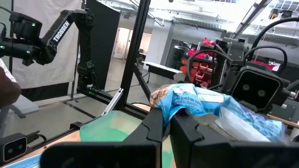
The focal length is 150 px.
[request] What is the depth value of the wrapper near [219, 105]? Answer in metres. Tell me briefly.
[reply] It's roughly 0.11 m from the lens.
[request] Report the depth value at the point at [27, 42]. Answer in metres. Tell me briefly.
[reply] 0.47 m, roughly.
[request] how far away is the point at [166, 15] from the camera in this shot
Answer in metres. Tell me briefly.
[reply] It's roughly 4.79 m from the lens.
